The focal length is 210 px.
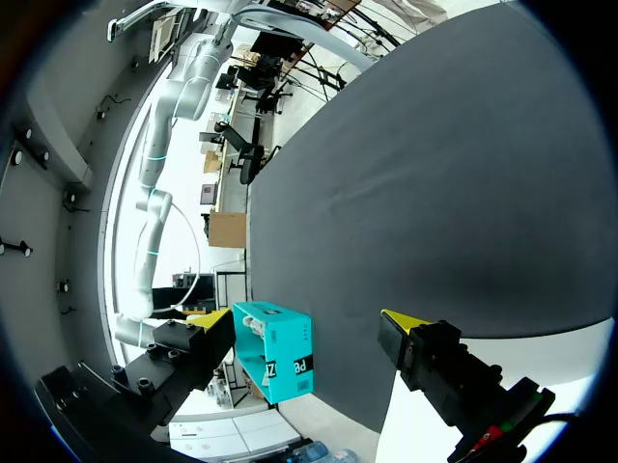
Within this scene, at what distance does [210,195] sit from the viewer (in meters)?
2.99

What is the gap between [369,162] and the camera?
43.4 cm

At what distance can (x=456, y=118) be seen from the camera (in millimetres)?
247

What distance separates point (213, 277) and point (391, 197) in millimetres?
2782

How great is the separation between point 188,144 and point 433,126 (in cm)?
401.1

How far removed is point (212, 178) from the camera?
3.27 m

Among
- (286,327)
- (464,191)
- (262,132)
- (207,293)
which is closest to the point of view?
(464,191)

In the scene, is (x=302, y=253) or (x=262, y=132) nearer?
(x=302, y=253)

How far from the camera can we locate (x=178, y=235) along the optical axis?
282.9cm

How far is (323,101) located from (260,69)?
222.8 cm

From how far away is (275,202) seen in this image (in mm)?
860

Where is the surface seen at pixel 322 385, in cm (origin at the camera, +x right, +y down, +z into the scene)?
(4.7, 46.6, 51.4)

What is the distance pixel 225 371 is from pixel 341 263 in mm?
3137

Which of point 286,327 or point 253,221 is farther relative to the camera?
point 253,221

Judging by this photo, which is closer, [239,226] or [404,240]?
[404,240]

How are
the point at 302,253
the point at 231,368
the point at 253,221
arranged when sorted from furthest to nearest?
the point at 231,368 > the point at 253,221 > the point at 302,253

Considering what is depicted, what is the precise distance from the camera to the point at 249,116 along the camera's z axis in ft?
12.49

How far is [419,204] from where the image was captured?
1.078ft

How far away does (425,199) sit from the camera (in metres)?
0.32

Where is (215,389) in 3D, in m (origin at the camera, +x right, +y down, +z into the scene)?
(-1.540, 2.580, 2.467)

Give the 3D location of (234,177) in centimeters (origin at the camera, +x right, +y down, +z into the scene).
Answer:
(-131.8, -107.8, 341.8)

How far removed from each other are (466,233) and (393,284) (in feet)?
0.57

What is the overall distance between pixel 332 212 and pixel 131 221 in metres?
3.48
